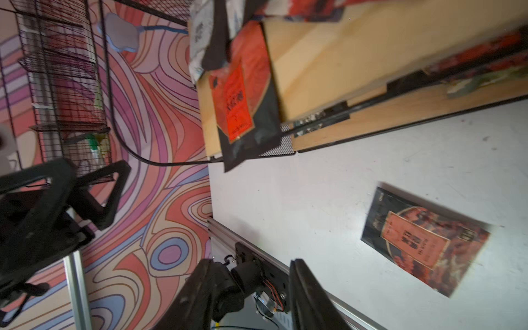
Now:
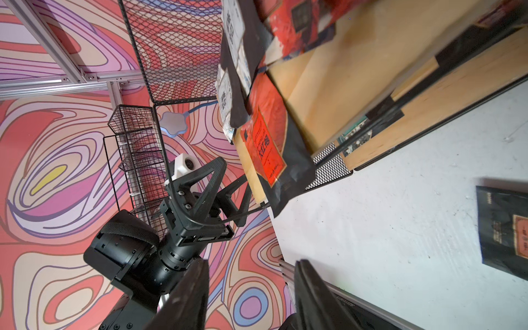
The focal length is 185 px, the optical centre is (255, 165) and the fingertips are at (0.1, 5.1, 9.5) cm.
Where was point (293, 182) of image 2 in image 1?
[255, 144]
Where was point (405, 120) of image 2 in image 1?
[348, 123]
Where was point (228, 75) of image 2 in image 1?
[212, 5]
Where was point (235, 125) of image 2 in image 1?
[206, 66]
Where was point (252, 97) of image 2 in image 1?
[235, 43]
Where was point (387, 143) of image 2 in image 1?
[330, 137]
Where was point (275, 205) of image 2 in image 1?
[229, 161]
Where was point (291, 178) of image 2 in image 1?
[254, 139]
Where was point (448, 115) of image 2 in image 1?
[379, 129]
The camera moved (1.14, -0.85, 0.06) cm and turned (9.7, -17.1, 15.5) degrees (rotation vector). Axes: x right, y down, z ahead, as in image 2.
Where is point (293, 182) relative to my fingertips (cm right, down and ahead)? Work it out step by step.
In image 1: (255, 144)
Lens distortion: small
Corrected for the turn = (255, 144) rotated by (-9.7, 17.1, -15.5) degrees = (310, 168)
Parallax in x = 310 − 293 = 17 px
Pixels from centre = 310 − 255 = 55 px
Depth = (focal length × move right − pixels from centre × move ahead) / parallax = (185 × 1.14 − 55 × 0.06) / 17 = (210.9 − 3.3) / 17 = 207.6 / 17 = 12.2 cm
Right of the camera = (x − centre x) × depth / focal length = (293 − 255) × 12.2 / 185 = 2.5 cm
Down from the camera = (y − centre y) × depth / focal length = (182 − 165) × 12.2 / 185 = 1.1 cm
From the fingertips = (right, down, depth) − fingertips = (2.5, 1.1, 12.2) − (0.1, 5.1, 9.5) = (2.4, -4.0, 2.7) cm
Between the fingers? no
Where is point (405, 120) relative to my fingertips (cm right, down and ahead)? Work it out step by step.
In image 1: (348, 123)
Lens distortion: small
Corrected for the turn = (348, 123) rotated by (-9.7, 17.1, -15.5) degrees = (411, 114)
Parallax in x = 411 − 405 = 6 px, too small to triangulate
Depth by eye ≈ 19.7 cm
Right of the camera ≈ 16.0 cm
Down from the camera ≈ -4.4 cm
From the fingertips = (right, down, depth) − fingertips = (16.0, -4.4, 19.7) − (0.1, 5.1, 9.5) = (15.9, -9.5, 10.2) cm
Between the fingers? no
